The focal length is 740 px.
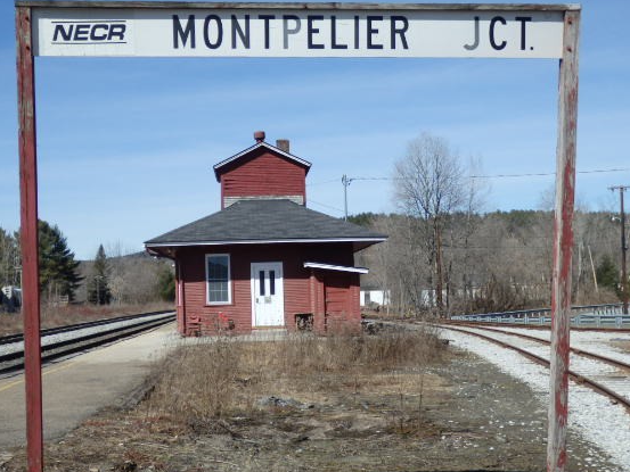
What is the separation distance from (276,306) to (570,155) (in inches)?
791

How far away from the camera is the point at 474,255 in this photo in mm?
62321

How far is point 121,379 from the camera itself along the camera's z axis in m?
13.7

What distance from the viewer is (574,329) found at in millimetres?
26923

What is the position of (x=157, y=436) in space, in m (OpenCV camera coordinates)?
(-1.70, 2.17, 7.93)

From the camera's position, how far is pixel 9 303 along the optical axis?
77.2 m

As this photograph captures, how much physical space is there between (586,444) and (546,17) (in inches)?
192

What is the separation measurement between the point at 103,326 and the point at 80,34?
35.5 metres

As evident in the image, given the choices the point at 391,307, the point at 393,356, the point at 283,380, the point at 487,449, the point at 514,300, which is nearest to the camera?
the point at 487,449

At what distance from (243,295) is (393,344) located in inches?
371

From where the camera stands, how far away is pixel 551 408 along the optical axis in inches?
196

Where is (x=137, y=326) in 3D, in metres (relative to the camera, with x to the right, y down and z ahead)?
(-9.08, 4.66, 37.54)

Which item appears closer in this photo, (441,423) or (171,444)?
(171,444)

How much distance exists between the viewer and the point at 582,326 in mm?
27461

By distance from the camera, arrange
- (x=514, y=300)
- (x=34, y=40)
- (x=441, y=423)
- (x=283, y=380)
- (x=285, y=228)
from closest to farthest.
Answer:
1. (x=34, y=40)
2. (x=441, y=423)
3. (x=283, y=380)
4. (x=285, y=228)
5. (x=514, y=300)

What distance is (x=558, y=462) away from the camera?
16.0 feet

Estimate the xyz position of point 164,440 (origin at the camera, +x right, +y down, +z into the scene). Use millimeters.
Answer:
(-1582, 2158, 7718)

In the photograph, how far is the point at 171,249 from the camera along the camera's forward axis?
2506cm

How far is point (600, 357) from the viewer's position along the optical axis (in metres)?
16.1

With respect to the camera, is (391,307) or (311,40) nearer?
(311,40)

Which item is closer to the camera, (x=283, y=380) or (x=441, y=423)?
(x=441, y=423)

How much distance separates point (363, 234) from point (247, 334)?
5060 mm

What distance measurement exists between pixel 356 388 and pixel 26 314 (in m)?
8.13
